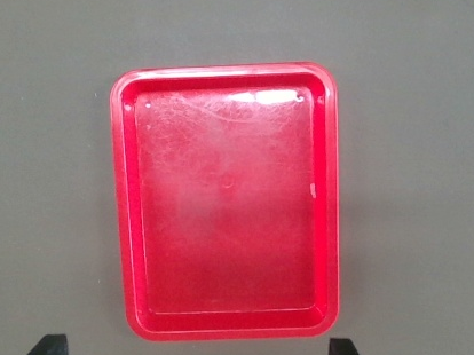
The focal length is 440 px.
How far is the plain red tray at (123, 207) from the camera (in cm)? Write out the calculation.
Actual size ≈ 33.3 cm
Edge pixels: (222, 66), (233, 339)
Size in the image = √((233 - 222)² + (339 - 66)²) = 273 px
Depth = focal length · actual size / size in the image = 440 · 33.3 / 273 = 53.7 cm
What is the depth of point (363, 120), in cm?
54.2
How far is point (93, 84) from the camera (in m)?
0.54
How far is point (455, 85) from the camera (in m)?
0.53
